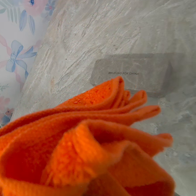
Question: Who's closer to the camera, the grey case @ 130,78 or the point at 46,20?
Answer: It's the grey case @ 130,78.

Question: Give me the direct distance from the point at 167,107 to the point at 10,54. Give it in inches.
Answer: approx 24.8 inches

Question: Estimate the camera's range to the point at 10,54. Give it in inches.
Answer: Estimated at 24.3 inches.

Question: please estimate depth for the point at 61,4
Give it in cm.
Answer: Maybe 64.6 centimeters.

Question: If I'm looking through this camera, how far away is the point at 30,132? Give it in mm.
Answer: Its depth is about 65 millimeters.

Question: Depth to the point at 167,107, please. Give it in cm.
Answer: The depth is 34.8 centimeters.

